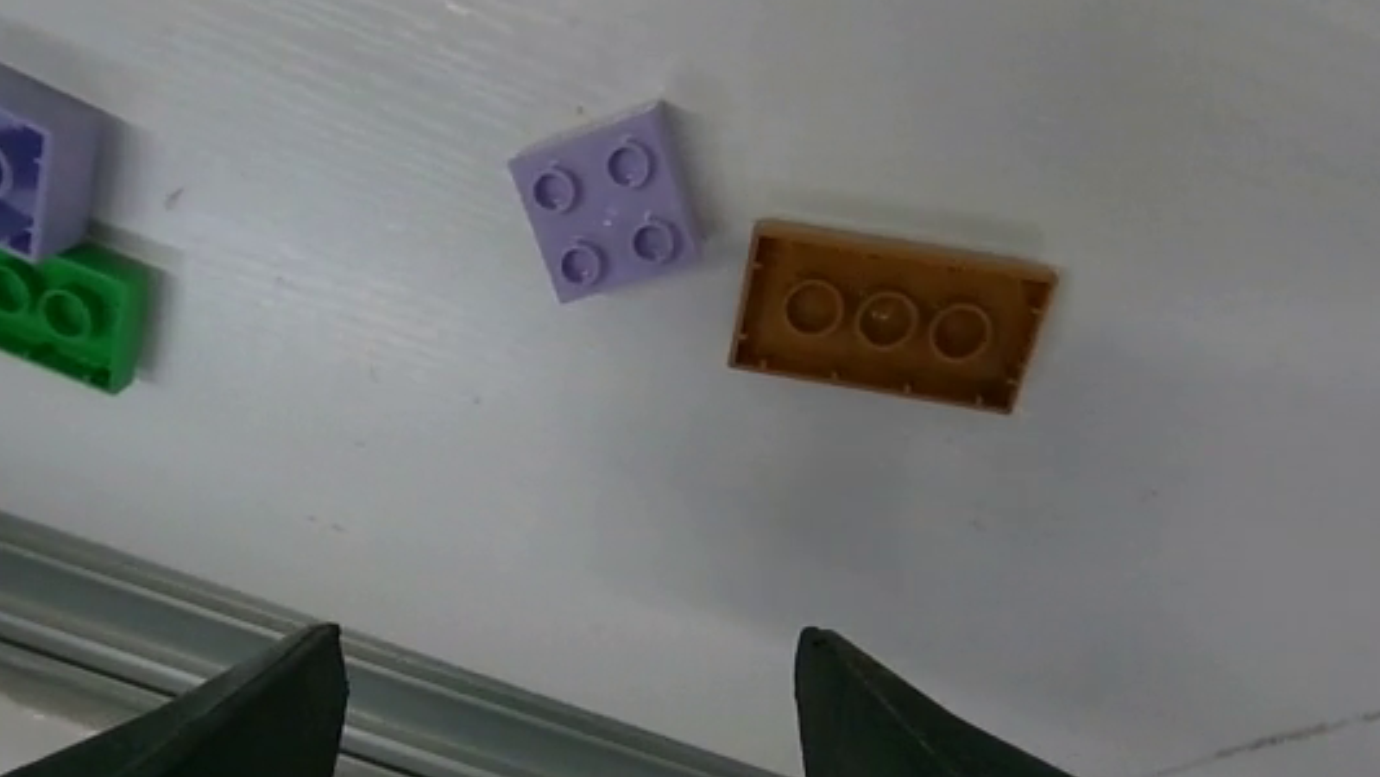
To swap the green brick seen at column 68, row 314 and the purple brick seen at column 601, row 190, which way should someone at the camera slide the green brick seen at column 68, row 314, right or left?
right
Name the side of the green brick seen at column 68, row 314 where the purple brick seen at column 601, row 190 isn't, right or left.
left
